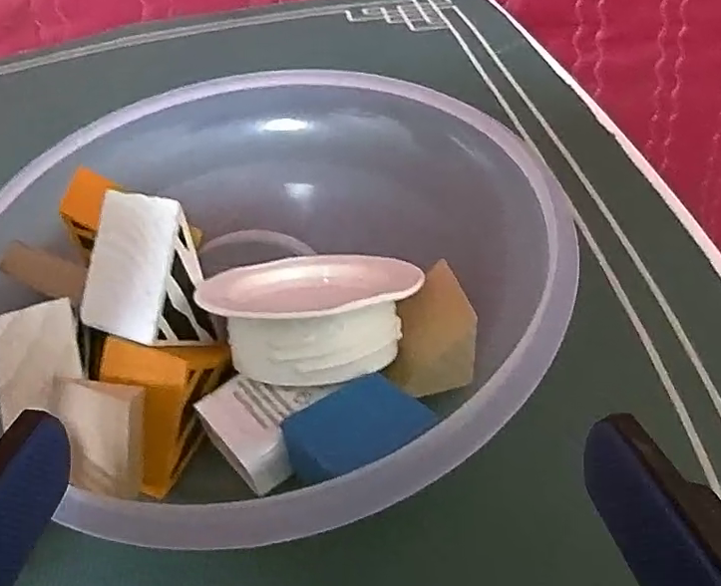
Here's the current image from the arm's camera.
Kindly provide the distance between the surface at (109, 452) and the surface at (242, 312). approx. 0.051 m
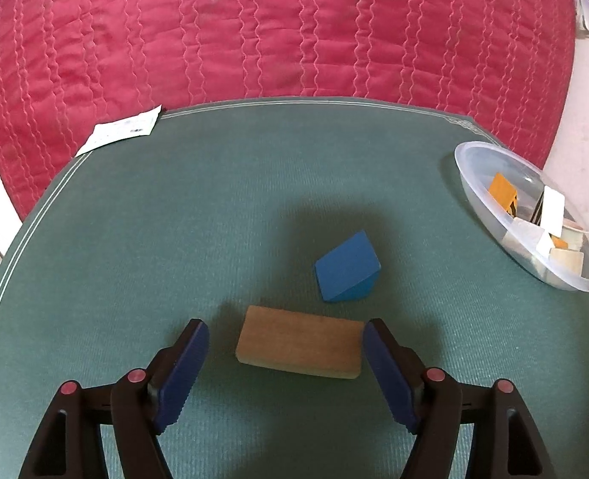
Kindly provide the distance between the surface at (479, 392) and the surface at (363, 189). approx. 0.187 m
